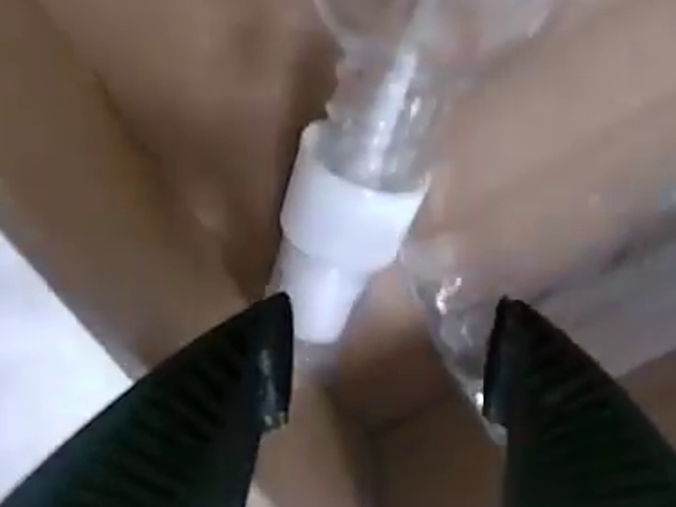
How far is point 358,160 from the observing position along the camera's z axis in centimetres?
14.6

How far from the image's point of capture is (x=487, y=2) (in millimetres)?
144

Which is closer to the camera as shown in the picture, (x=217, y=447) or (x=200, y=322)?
(x=217, y=447)

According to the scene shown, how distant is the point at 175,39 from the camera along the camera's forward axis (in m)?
0.148

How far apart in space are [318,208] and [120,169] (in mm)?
35

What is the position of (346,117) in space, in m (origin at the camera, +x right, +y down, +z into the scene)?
(0.001, -0.025, 0.148)

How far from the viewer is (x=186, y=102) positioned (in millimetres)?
153

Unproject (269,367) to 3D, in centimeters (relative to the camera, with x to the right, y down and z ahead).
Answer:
(-1.0, 1.7, 12.5)

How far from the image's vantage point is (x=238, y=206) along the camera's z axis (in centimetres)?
16.3

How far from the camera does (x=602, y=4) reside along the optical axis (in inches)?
5.71

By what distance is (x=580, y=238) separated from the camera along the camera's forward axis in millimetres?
165

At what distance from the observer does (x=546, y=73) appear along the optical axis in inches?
5.93

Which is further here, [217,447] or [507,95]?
[507,95]

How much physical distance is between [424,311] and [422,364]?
1.4 centimetres

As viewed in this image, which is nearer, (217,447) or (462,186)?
(217,447)

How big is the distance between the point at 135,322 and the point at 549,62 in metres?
0.087

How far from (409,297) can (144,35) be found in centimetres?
7.4

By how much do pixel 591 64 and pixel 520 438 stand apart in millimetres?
79

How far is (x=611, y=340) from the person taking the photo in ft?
0.565

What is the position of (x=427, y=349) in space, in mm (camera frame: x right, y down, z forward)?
(20, 21, 178)
